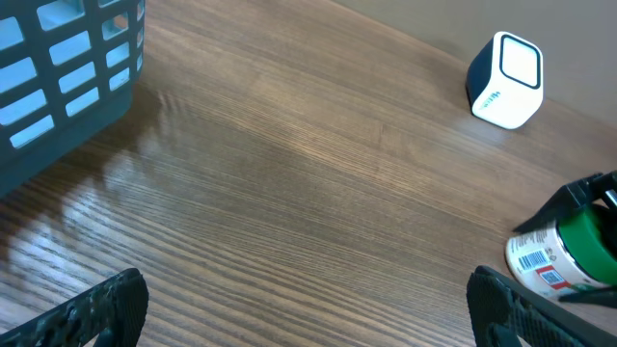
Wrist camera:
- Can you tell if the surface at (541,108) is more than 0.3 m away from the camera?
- yes
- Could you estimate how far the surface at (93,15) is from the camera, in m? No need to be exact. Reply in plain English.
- 0.18 m, roughly.
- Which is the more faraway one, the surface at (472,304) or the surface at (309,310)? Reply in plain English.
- The surface at (309,310) is deeper.
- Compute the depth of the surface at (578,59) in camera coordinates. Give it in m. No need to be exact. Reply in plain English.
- Depth: 0.55 m.
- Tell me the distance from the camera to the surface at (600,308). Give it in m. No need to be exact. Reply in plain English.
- The camera is 0.33 m from the surface at (600,308).
